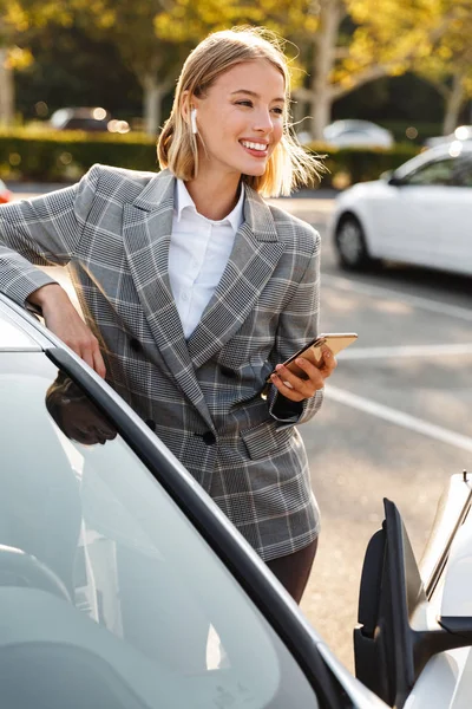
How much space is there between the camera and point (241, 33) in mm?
2189

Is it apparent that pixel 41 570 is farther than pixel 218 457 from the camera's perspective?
No

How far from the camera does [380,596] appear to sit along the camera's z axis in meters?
1.61

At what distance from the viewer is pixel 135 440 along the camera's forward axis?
65.6 inches

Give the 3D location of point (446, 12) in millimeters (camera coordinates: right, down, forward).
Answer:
(4653, -7546, 22500)

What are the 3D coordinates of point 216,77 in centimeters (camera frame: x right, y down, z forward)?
(-4, -58, 213)

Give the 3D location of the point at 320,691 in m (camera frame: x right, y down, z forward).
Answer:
(0.12, 0.47, 1.42)

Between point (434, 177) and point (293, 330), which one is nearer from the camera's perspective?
point (293, 330)

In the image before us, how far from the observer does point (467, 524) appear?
7.10 feet

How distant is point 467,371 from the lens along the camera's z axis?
7332 millimetres

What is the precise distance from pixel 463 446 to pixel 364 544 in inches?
61.6

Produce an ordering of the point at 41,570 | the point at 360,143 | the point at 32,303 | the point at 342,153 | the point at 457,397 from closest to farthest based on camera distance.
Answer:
the point at 41,570, the point at 32,303, the point at 457,397, the point at 342,153, the point at 360,143

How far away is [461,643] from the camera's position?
63.0 inches

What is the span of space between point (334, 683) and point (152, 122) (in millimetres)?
36825

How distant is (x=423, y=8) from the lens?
71.5 ft

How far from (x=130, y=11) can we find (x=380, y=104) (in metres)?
20.8

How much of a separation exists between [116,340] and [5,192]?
6.45m

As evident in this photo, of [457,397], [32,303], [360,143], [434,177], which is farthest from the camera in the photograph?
[360,143]

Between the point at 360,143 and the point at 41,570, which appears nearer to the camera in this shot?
the point at 41,570

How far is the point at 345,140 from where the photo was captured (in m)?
34.4

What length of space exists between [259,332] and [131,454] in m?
0.58

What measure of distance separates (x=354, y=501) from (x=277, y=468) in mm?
2625

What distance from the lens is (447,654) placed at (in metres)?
1.68
